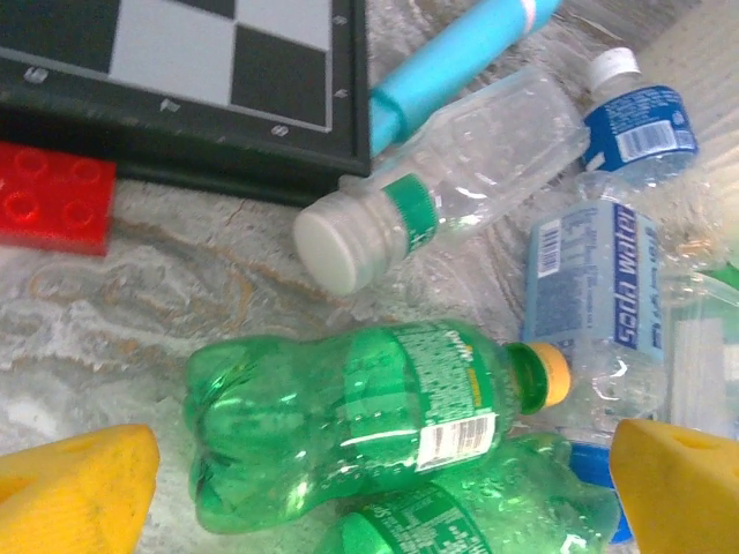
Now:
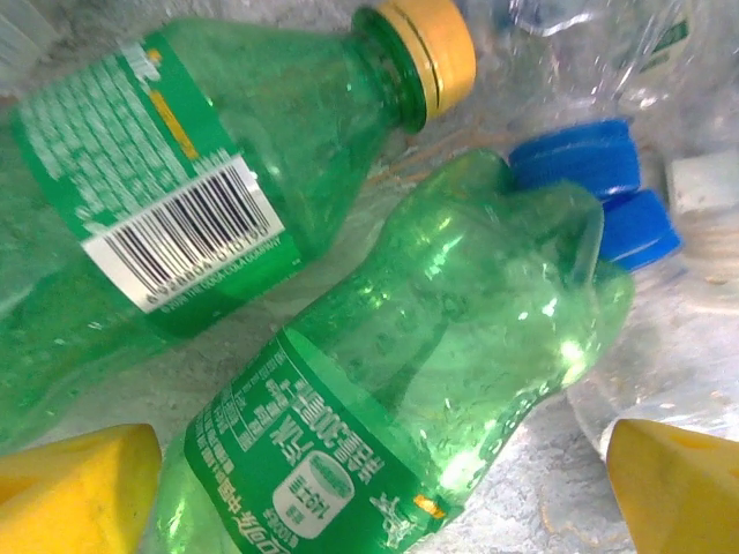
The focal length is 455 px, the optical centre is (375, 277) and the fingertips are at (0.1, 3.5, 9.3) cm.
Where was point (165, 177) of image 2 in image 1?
[464, 410]
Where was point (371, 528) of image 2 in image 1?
out of view
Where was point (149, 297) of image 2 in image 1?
[425, 463]
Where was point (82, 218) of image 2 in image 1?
[426, 416]
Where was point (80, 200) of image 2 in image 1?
[429, 407]
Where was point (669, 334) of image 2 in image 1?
out of view
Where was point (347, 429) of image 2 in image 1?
out of view
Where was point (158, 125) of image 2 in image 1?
[468, 384]
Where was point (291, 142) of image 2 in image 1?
[505, 411]
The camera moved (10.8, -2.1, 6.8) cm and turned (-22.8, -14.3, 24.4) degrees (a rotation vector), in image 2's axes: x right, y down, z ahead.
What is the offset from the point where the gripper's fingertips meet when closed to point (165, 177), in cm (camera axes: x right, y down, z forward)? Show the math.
Same point in image 1: (464, 410)
Lens distortion: small
With the camera's turn undone = (464, 410) rotated by (22.8, 14.3, -24.4) degrees = (598, 155)
Disparity in x = 598 - 165 = 433 px
Pixels from centre = 598 - 375 = 223 px
Depth = (focal length * move right - pixels from centre * move ahead) / disparity = (455 * 10.8 - 223 * 6.8) / 433 = (4914 - 1516.4) / 433 = 3397.6 / 433 = 7.8 cm
Right of the camera = (x - centre x) * depth / focal length = (165 - 375) * 7.8 / 455 = -3.6 cm
Down from the camera = (y - centre y) * depth / focal length = (177 - 277) * 7.8 / 455 = -1.7 cm
Offset = (right, down, depth) - fingertips = (-3.6, -1.7, 7.8) - (0.1, 3.5, 9.3) = (-3.7, -5.2, -1.5) cm
Is that point where the fingertips would close? no
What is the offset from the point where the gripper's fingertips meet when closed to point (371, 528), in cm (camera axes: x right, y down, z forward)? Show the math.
Same point in image 1: out of view, so can't triangulate
Depth by eye: about 7.6 cm
Right of the camera = (x - centre x) * depth / focal length = (371 - 375) * 7.6 / 455 = -0.1 cm
Down from the camera = (y - centre y) * depth / focal length = (528 - 277) * 7.6 / 455 = 4.2 cm
Offset = (right, down, depth) - fingertips = (-0.1, 4.2, 7.6) - (0.1, 3.5, 9.3) = (-0.2, 0.7, -1.7) cm
Is that point where the fingertips would close? yes
